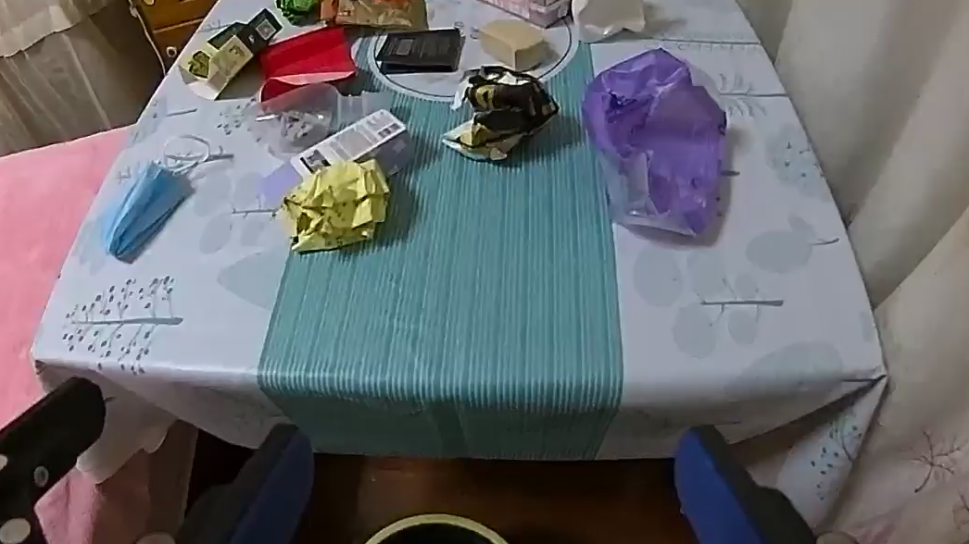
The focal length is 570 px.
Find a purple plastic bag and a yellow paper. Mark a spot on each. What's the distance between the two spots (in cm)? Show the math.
Purple plastic bag: at (654, 124), depth: about 36.6 cm
Yellow paper: at (340, 204), depth: about 35.5 cm
Difference across the image: about 21.6 cm
Depth difference = 36.6 - 35.5 = 1.1 cm
Straight-line distance = sqrt(difference across the image^2 + depth difference^2) = sqrt(21.6^2 + 1.1^2) = 21.6 cm
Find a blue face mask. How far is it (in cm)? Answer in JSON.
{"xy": [155, 191], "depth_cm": 40.5}
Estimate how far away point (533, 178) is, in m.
0.408
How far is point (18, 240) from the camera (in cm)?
59.4
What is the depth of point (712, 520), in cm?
9.7
